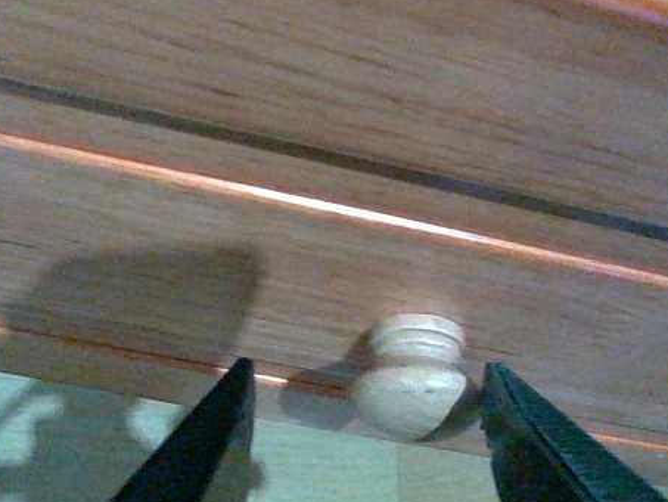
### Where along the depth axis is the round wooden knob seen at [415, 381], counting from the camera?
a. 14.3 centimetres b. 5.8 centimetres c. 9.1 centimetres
c. 9.1 centimetres

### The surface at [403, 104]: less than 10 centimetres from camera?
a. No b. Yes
b. Yes

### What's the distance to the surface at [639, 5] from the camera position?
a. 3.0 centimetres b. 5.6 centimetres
b. 5.6 centimetres

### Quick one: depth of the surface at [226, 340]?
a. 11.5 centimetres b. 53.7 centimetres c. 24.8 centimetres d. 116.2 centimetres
a. 11.5 centimetres

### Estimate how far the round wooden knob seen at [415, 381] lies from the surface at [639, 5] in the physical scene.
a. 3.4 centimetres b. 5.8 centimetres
b. 5.8 centimetres

